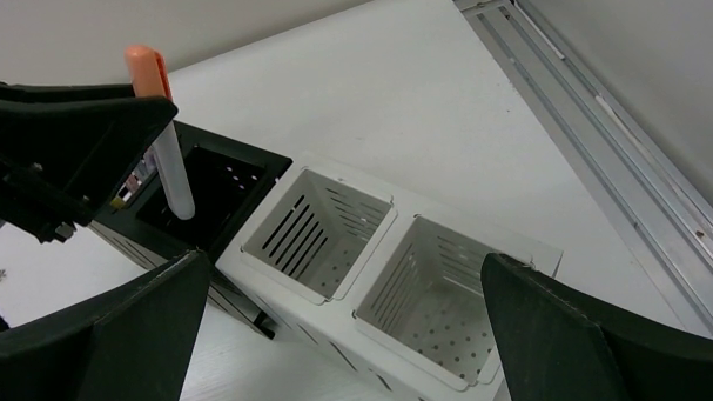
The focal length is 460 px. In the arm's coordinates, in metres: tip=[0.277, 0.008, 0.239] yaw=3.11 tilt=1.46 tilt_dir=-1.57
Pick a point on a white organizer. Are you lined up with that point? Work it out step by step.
White organizer: pixel (384, 296)
Where the gripper would land if lowered straight down: (394, 360)
Gap right in the image: about -0.007 m
Gap up in the image: about 0.047 m
Image right, in the arm's axes = (cos(yaw), sin(yaw)) = (cos(3.11), sin(3.11)) = (-1.000, 0.032)
Image up, in the arm's axes = (-sin(yaw), cos(yaw)) = (-0.032, -1.000)
Move = gap right * image right + gap up * image up = -0.007 * (-1.000, 0.032) + 0.047 * (-0.032, -1.000) = (0.005, -0.047) m
New position = tip + move = (0.277, 0.008) + (0.005, -0.047) = (0.282, -0.039) m
Distance to move = sqrt(0.005^2 + (-0.047)^2) = 0.047 m
Lined up (within 0.02 m)? 0.047 >= 0.02, so no
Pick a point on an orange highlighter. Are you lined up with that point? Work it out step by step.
Orange highlighter: pixel (147, 67)
Where the gripper would land if lowered straight down: (394, 360)
Gap right in the image: about -0.121 m
Gap up in the image: about 0.143 m
Image right, in the arm's axes = (cos(yaw), sin(yaw)) = (cos(3.11), sin(3.11)) = (-1.000, 0.032)
Image up, in the arm's axes = (-sin(yaw), cos(yaw)) = (-0.032, -1.000)
Move = gap right * image right + gap up * image up = -0.121 * (-1.000, 0.032) + 0.143 * (-0.032, -1.000) = (0.116, -0.147) m
New position = tip + move = (0.277, 0.008) + (0.116, -0.147) = (0.393, -0.139) m
Distance to move = sqrt(0.116^2 + (-0.147)^2) = 0.187 m
Lined up (within 0.02 m)? 0.187 >= 0.02, so no
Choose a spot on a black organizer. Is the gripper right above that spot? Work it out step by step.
Black organizer: pixel (233, 173)
Where the gripper would land if lowered straight down: (394, 360)
Gap right in the image: about -0.124 m
Gap up in the image: about 0.158 m
Image right, in the arm's axes = (cos(yaw), sin(yaw)) = (cos(3.11), sin(3.11)) = (-1.000, 0.032)
Image up, in the arm's axes = (-sin(yaw), cos(yaw)) = (-0.032, -1.000)
Move = gap right * image right + gap up * image up = -0.124 * (-1.000, 0.032) + 0.158 * (-0.032, -1.000) = (0.119, -0.162) m
New position = tip + move = (0.277, 0.008) + (0.119, -0.162) = (0.396, -0.154) m
Distance to move = sqrt(0.119^2 + (-0.162)^2) = 0.201 m
Lined up (within 0.02 m)? 0.201 >= 0.02, so no
